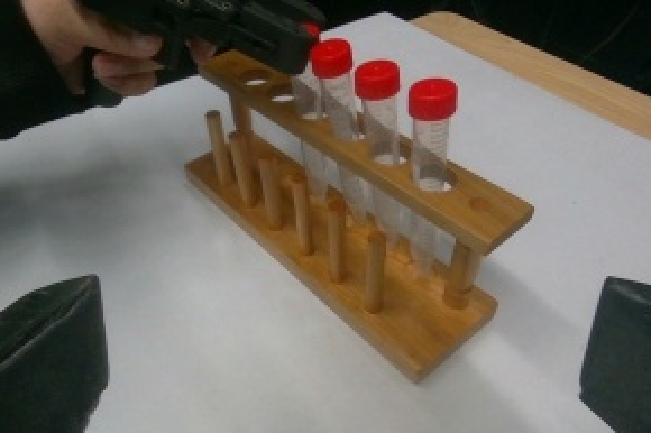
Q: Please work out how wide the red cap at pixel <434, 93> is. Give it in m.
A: 0.019 meters
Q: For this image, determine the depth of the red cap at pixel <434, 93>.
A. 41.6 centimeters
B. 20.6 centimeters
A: B
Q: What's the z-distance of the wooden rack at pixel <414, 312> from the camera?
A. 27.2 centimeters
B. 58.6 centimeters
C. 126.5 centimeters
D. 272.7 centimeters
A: A
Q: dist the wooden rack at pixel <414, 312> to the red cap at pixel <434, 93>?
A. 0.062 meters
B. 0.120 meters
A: B
